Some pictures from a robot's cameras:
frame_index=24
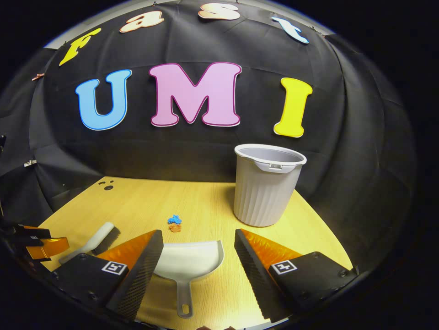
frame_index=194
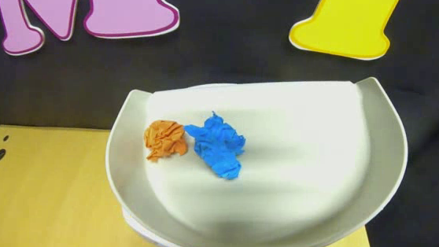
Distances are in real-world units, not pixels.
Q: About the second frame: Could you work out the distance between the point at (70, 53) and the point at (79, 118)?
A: 199 millimetres
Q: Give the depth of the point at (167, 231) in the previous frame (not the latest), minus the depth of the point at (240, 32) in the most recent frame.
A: 63 millimetres
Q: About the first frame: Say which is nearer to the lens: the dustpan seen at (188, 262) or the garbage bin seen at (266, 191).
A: the dustpan
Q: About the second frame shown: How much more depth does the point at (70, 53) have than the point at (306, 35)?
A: 57 millimetres
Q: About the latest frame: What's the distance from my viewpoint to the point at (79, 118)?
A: 513 millimetres
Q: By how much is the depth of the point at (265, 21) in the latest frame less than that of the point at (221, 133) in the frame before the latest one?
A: 291 millimetres
